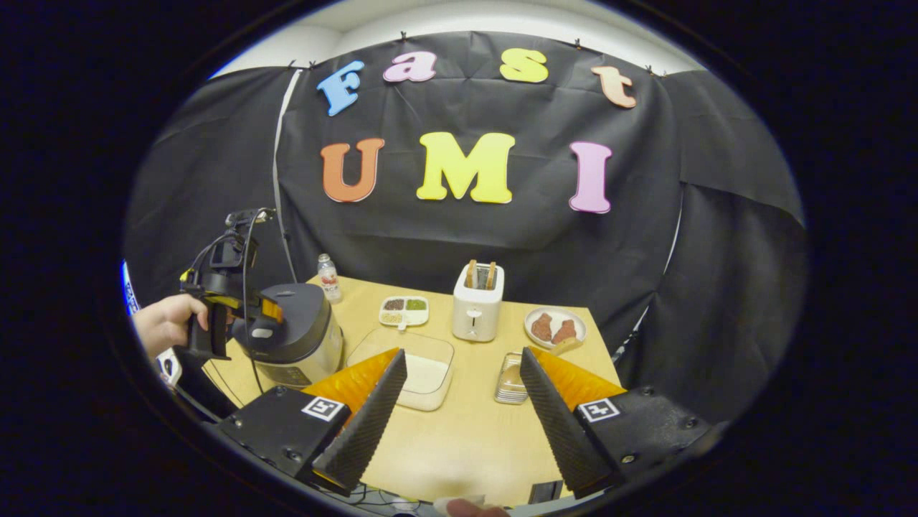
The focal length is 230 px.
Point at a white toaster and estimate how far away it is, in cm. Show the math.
Position in the image: (476, 300)
Endpoints: (453, 298), (499, 305)
Span in the image = sqrt((499 - 453)^2 + (305 - 298)^2) = 47 px
Actual span: about 11.6 cm
Distance from the camera = focal length * actual span / span in the image = 230 * 11.6 / 47 = 56.8 cm
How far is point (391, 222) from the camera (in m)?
0.902
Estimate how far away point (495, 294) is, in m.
0.576
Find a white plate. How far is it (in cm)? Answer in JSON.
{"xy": [559, 313], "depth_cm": 71.0}
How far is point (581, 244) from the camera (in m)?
0.803
